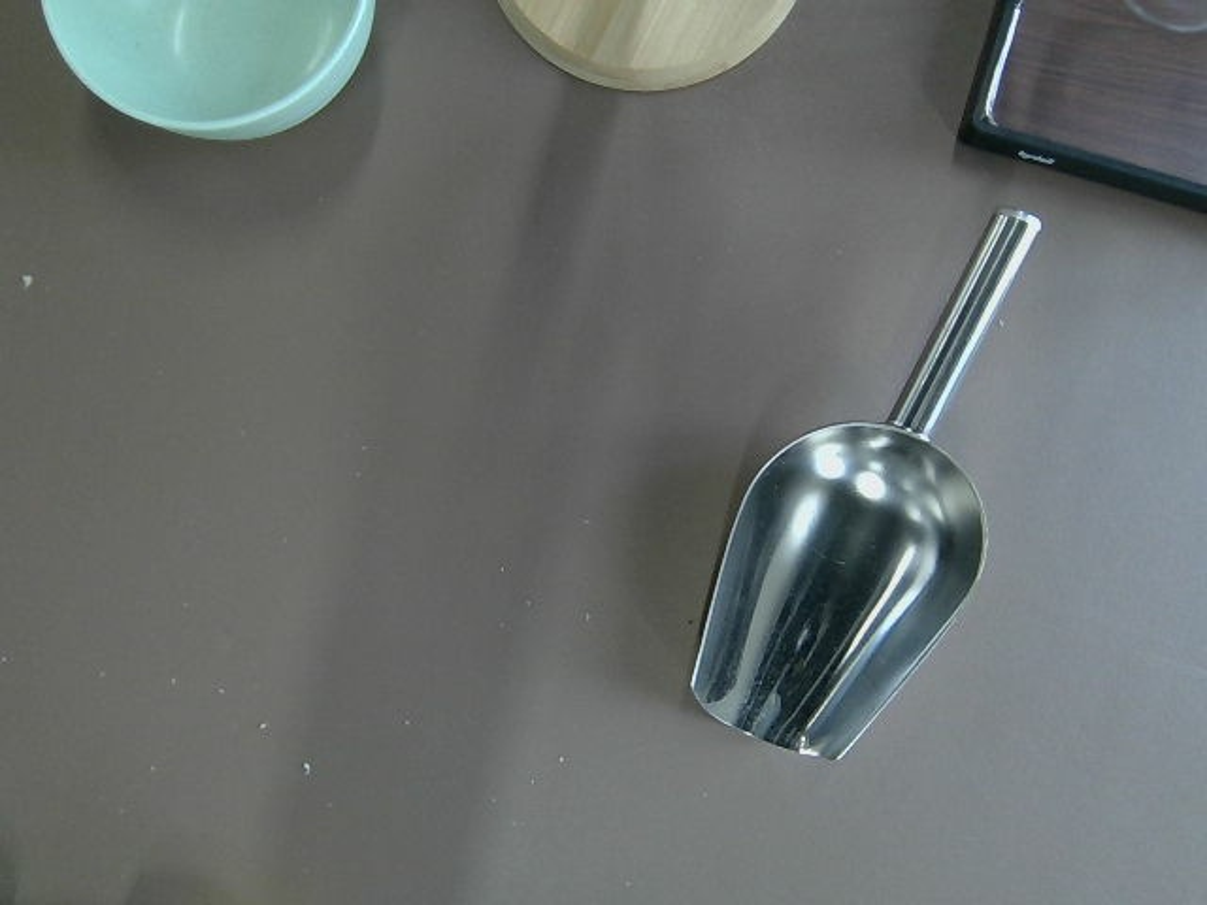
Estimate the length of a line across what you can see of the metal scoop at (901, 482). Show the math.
Physical size ≈ 7.6 cm
Edge pixels: (815, 431), (984, 532)
Size in pixels = √((984 − 815)² + (532 − 431)²) = 197 px
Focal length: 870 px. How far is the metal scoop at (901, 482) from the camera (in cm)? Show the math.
Distance from the camera = focal length × physical size / size in pixels = 870 × 7.6 / 197 = 33.6 cm
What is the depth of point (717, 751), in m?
0.384
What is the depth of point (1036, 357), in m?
0.386
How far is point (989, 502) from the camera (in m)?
0.384
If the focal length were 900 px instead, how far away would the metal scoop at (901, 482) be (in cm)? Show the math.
Distance from the camera = focal length × physical size / size in pixels = 900 × 7.6 / 197 = 34.7 cm
